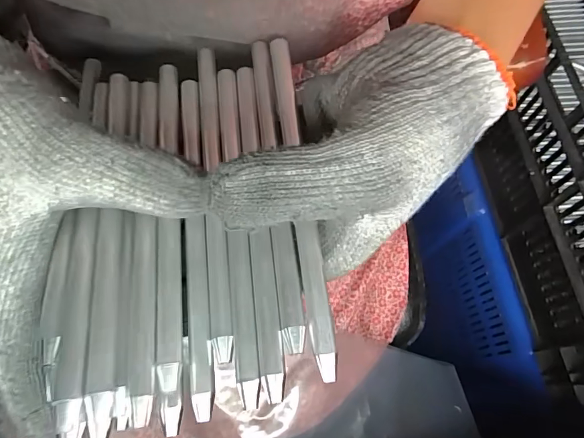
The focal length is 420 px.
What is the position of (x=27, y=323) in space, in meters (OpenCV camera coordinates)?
(-0.099, 0.039, 0.163)

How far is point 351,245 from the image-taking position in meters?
0.165

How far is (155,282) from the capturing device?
6.38 inches

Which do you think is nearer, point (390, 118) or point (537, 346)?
point (390, 118)

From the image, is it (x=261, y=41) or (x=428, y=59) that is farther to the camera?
(x=261, y=41)

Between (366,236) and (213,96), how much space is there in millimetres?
102

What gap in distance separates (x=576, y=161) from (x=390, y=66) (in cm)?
34.4

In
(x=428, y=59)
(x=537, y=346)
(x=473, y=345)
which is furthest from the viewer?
(x=473, y=345)

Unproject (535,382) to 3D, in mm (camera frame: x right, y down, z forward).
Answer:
(319, 214, 547)

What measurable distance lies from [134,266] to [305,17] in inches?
5.50

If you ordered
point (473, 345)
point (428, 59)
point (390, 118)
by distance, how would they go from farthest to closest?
point (473, 345), point (428, 59), point (390, 118)

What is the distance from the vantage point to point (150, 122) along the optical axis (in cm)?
20.0

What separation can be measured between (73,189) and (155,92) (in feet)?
0.243

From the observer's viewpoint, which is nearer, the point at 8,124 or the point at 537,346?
the point at 8,124

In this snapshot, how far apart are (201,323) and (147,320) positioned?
0.020 metres

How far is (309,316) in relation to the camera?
15.3 cm

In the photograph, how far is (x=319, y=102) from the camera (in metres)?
0.183

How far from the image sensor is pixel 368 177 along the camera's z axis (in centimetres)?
13.2

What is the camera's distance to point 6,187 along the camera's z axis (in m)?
0.153

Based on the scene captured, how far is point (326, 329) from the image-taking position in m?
0.149

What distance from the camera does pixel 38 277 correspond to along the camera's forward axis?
162 mm

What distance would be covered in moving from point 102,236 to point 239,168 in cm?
6.5

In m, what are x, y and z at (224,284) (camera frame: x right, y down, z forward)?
(-0.026, 0.025, 0.166)
